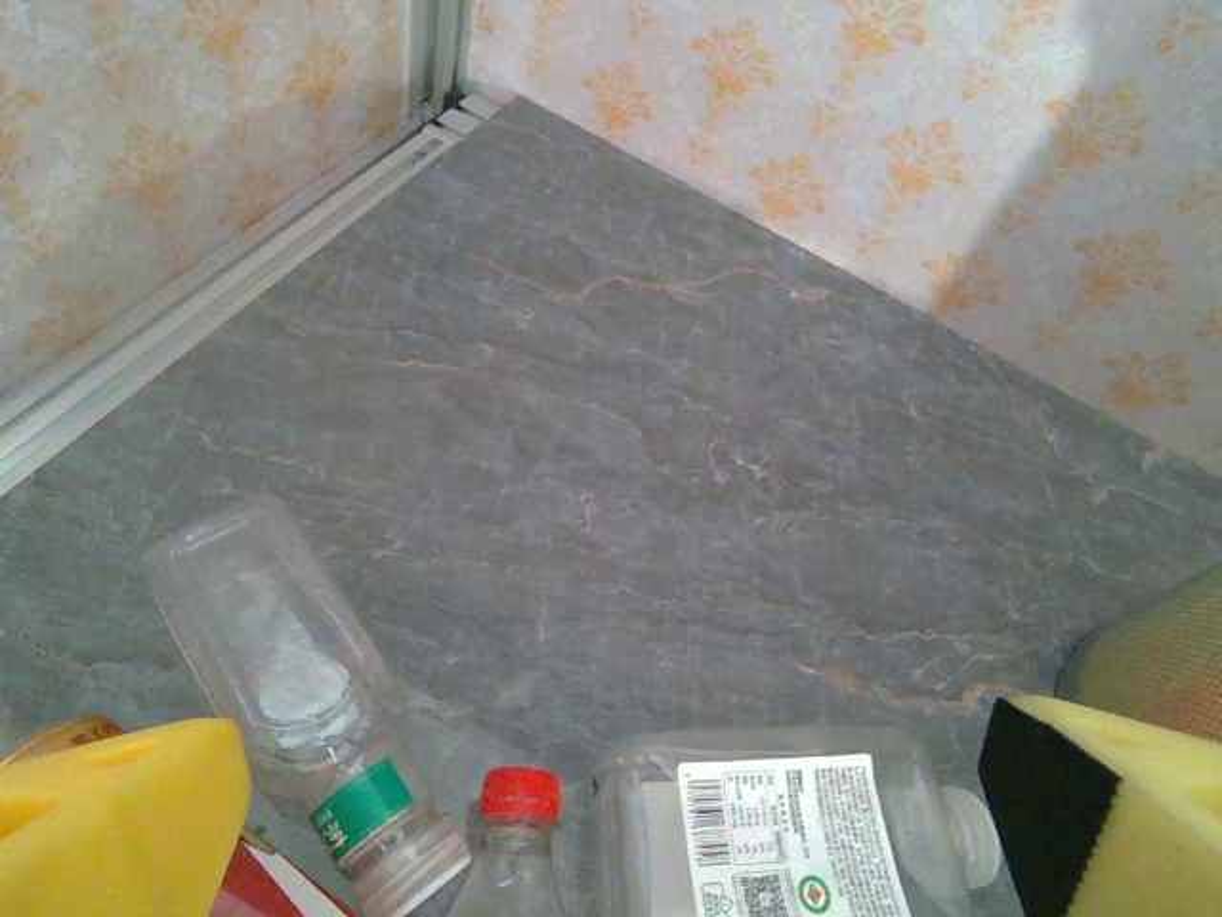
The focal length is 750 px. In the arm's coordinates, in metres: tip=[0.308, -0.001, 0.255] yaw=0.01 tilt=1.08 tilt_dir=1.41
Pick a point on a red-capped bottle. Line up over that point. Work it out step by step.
Red-capped bottle: at (516, 803)
Where the gripper would land: (448, 886)
Gap right in the image ≈ 0.021 m
Gap up in the image ≈ 0.028 m
Image right, in the arm's axes = (cos(yaw), sin(yaw)) = (cos(0.01), sin(0.01)) = (1.000, 0.010)
Image up, in the arm's axes = (-sin(yaw), cos(yaw)) = (-0.010, 1.000)
Move = gap right * image right + gap up * image up = 0.021 * (1.000, 0.010) + 0.028 * (-0.010, 1.000) = (0.021, 0.028) m
New position = tip + move = (0.308, -0.001) + (0.021, 0.028) = (0.329, 0.027) m
Distance to move = sqrt(0.021^2 + 0.028^2) = 0.035 m
Lined up before the move (within 0.02 m)? 0.035 >= 0.02, so no
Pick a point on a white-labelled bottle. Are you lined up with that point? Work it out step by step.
White-labelled bottle: at (783, 831)
Where the gripper would land: (448, 886)
Gap right in the image ≈ 0.122 m
Gap up in the image ≈ 0.020 m
Image right, in the arm's axes = (cos(yaw), sin(yaw)) = (cos(0.01), sin(0.01)) = (1.000, 0.010)
Image up, in the arm's axes = (-sin(yaw), cos(yaw)) = (-0.010, 1.000)
Move = gap right * image right + gap up * image up = 0.122 * (1.000, 0.010) + 0.020 * (-0.010, 1.000) = (0.122, 0.021) m
New position = tip + move = (0.308, -0.001) + (0.122, 0.021) = (0.430, 0.020) m
Distance to move = sqrt(0.122^2 + 0.021^2) = 0.124 m
Lined up (within 0.02 m)? 0.124 >= 0.02, so no
